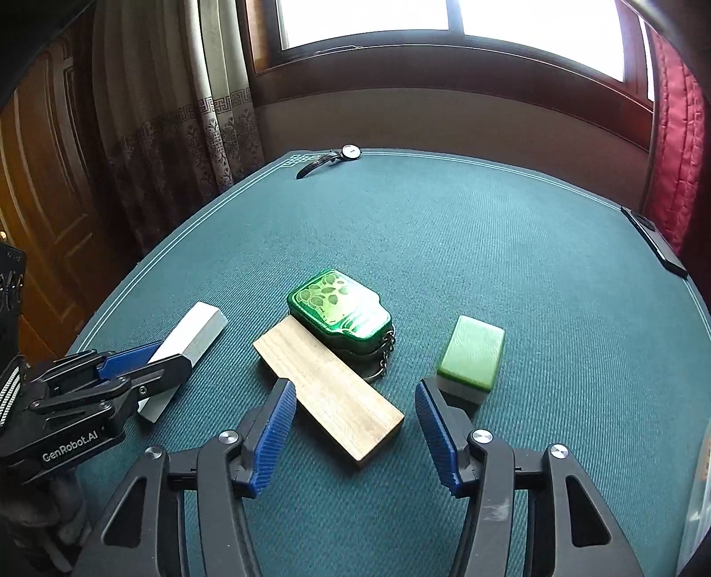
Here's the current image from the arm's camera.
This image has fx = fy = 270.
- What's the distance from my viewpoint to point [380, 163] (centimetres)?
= 38
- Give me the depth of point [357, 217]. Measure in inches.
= 10
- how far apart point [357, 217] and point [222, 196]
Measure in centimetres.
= 26
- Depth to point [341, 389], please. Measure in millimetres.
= 129
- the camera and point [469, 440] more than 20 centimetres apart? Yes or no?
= No.
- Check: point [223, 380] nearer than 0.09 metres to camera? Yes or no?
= No.
